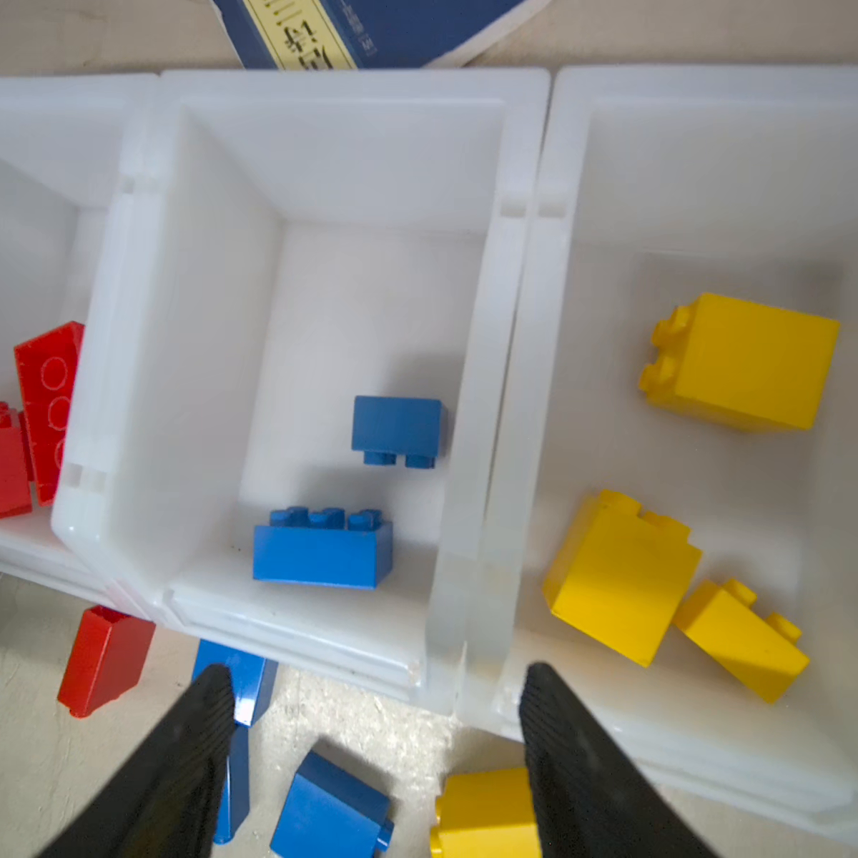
quick one: in the image, would the blue lego @ [397, 427] go down or up to get to the yellow brick @ [750, 645]? Answer: Down
Pick the yellow brick @ [750, 645] as your reference: is the blue lego @ [397, 427] to the left or to the right in the frame? Answer: Left
From the yellow block @ [740, 370] to the yellow brick @ [750, 645]: what is the 3D move in camera-relative left/right, up/down and forward/back? Report lengths in centimeters. Answer: 0.9 cm right, then 8.3 cm down, then 0.8 cm forward
